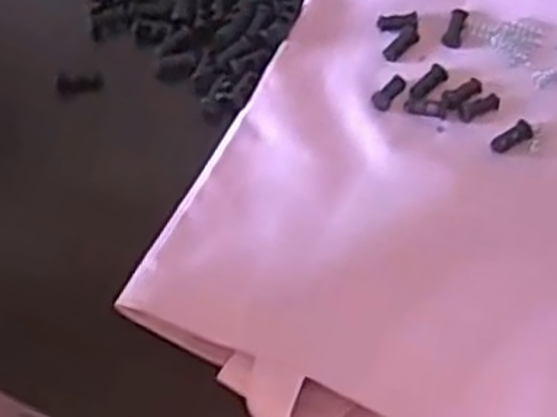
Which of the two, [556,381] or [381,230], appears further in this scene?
[381,230]

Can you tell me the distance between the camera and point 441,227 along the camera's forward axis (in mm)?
317

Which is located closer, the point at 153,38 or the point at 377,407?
the point at 377,407

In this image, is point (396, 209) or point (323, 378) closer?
point (323, 378)

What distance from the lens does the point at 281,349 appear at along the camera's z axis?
29.5cm

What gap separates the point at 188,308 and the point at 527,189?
131 mm

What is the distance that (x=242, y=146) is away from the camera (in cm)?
34.4

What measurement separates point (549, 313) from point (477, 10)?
0.455ft

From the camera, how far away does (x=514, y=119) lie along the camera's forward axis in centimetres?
34.7

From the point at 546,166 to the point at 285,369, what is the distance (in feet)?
0.422

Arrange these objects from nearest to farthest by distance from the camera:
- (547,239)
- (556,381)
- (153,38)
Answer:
(556,381) < (547,239) < (153,38)

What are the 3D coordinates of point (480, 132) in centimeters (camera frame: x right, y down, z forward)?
(7.9, -2.9, 34.4)

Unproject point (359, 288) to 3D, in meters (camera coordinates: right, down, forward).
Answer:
(0.028, 0.027, 0.306)

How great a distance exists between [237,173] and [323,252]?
47 mm

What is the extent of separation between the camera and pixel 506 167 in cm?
33.6

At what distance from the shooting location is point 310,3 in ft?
1.200

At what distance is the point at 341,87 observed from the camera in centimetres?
35.5

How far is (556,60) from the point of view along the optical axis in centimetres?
35.6

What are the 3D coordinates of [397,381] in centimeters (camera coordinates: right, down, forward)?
(3.9, 5.7, 29.3)

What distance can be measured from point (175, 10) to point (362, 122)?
9.1 centimetres

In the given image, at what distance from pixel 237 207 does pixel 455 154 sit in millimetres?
85

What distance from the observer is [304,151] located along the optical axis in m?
0.341

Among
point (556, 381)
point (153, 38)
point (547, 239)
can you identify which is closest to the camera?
point (556, 381)
